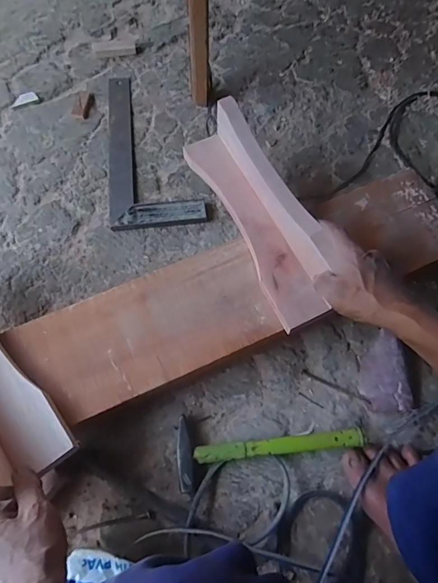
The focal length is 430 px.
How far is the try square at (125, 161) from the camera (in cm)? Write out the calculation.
Edges: (128, 78), (130, 230)
Real span across the line of sight ≈ 27.1 cm
Apparent span = sqrt((130 - 128)^2 + (230 - 78)^2) = 152 px
Depth = focal length * real span / apparent span = 430 * 27.1 / 152 = 76.7 cm
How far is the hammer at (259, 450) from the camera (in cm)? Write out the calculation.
Edges: (177, 431), (363, 444)
Real span across the line of sight ≈ 24.0 cm
Apparent span = sqrt((363 - 177)^2 + (444 - 431)^2) = 186 px
Depth = focal length * real span / apparent span = 430 * 24.0 / 186 = 55.5 cm
